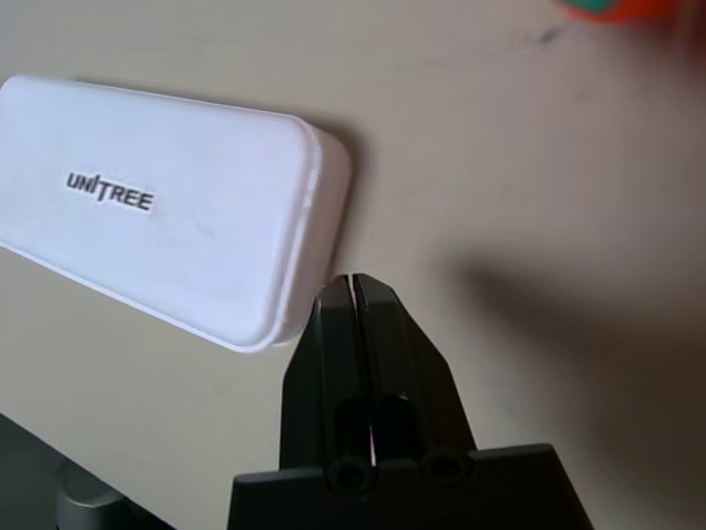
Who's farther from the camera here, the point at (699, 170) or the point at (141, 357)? the point at (141, 357)
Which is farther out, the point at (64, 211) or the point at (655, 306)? the point at (64, 211)
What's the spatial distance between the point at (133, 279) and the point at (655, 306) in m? about 0.197 metres
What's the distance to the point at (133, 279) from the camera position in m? about 0.204 metres
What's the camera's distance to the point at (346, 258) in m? about 0.193 metres
